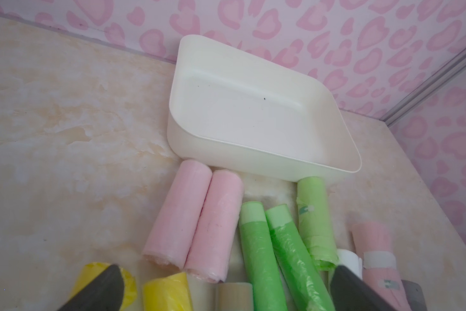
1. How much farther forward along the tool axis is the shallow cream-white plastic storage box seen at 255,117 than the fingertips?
15.5 inches
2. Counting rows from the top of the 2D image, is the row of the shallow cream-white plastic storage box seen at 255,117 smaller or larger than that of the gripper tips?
smaller
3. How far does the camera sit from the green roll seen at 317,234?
12.4 inches
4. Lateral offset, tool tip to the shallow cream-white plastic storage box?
right 2.5 inches
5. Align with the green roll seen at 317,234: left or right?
right
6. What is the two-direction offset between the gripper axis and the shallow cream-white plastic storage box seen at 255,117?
right 2.5 inches / down 2.2 inches
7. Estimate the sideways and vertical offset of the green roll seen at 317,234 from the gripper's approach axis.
right 5.2 inches / down 5.9 inches
